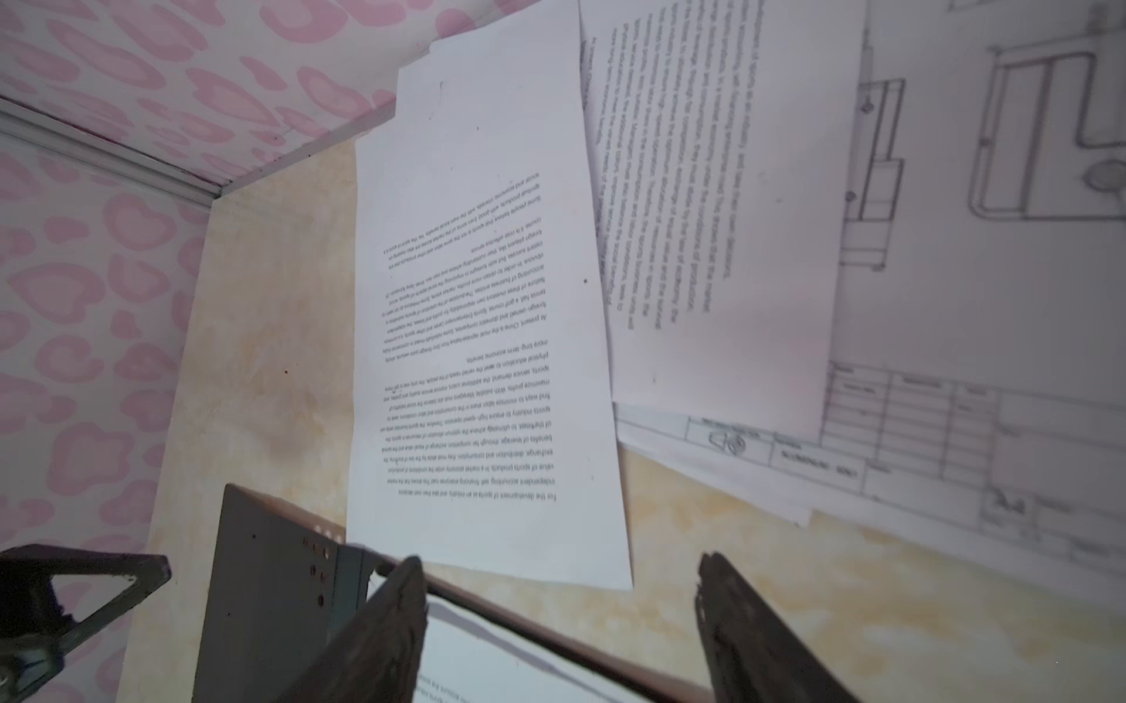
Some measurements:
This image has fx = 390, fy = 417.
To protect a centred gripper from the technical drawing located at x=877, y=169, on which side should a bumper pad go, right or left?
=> right
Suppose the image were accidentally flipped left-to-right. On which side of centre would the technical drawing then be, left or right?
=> left
